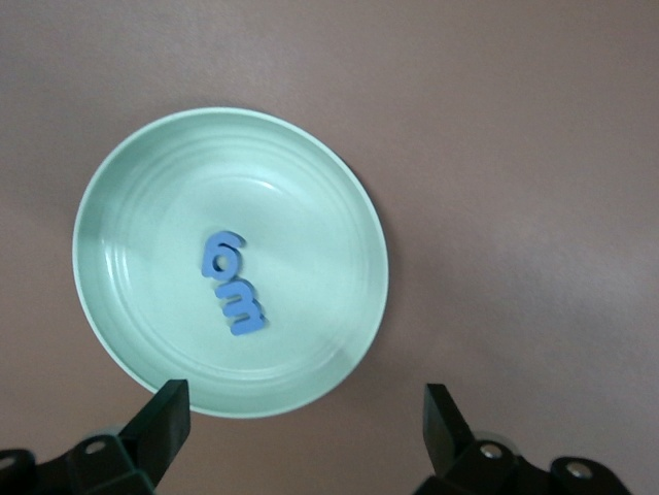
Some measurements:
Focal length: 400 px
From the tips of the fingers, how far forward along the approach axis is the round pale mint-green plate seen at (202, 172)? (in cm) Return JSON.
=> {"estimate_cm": 10.2}
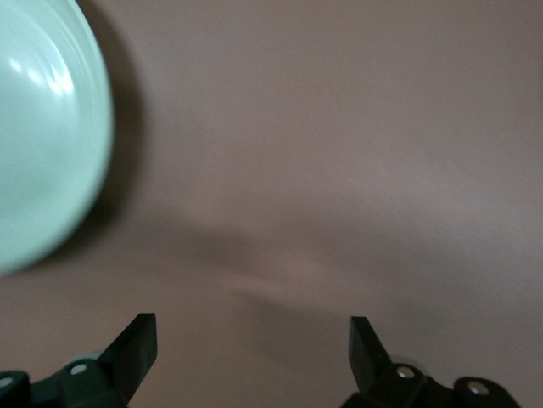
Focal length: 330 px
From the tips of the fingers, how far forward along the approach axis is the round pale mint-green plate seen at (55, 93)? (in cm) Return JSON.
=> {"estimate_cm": 4.4}
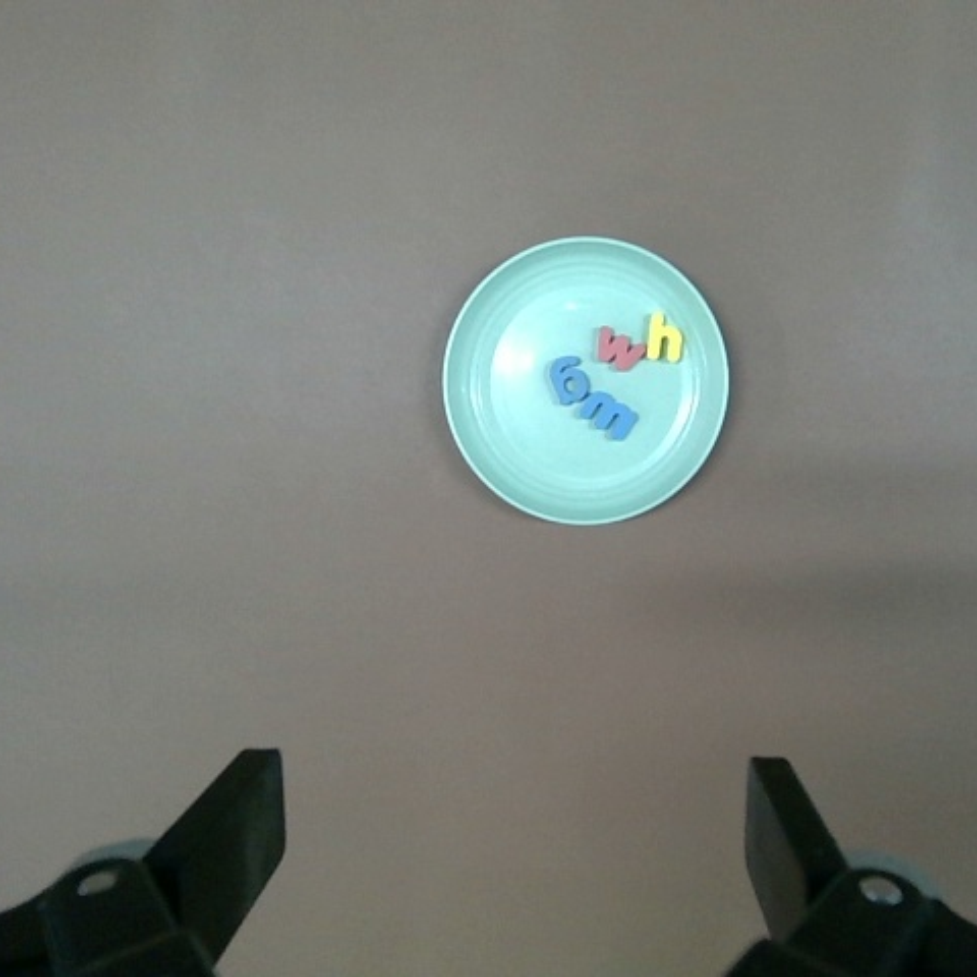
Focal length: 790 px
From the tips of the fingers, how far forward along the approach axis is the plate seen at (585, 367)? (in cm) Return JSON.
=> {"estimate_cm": 42.1}
